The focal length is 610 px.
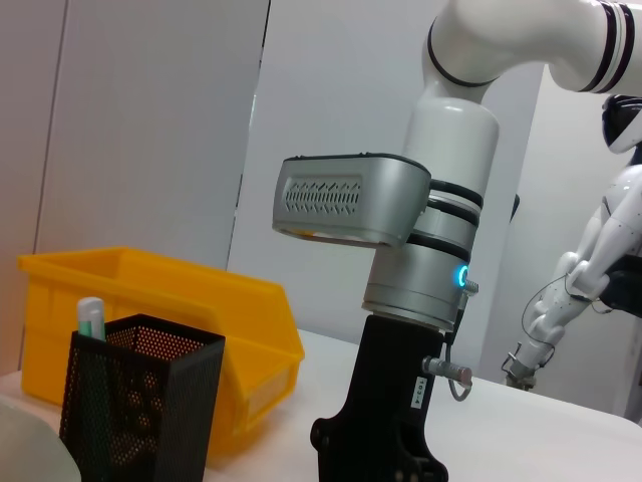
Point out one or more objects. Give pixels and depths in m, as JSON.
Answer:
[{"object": "yellow trash can", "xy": [202, 312], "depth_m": 0.451}, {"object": "glue", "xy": [91, 317], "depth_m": 0.382}, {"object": "pen holder", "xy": [141, 403], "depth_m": 0.363}]

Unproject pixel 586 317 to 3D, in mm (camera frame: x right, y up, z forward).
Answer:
(1059, -289, 2402)

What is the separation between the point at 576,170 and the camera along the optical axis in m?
2.388

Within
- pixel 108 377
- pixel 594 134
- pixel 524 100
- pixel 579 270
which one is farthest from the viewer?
pixel 594 134

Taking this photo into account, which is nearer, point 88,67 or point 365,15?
point 88,67

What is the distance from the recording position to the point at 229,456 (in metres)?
0.487

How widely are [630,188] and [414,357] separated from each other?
5.659 feet

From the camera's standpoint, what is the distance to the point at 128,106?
25.40 inches

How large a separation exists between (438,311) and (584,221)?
7.333 ft

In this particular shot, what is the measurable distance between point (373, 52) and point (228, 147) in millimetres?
246

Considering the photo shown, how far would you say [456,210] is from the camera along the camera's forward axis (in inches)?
15.55

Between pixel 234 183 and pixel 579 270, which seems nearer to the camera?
pixel 234 183

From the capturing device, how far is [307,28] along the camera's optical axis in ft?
2.918

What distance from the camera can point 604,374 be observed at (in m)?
2.397

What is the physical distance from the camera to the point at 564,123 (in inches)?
93.94

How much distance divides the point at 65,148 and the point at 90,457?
0.309m

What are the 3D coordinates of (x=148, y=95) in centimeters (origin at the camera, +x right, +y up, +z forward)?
(-18.1, 16.2, 67.5)

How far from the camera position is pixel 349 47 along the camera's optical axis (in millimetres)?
877
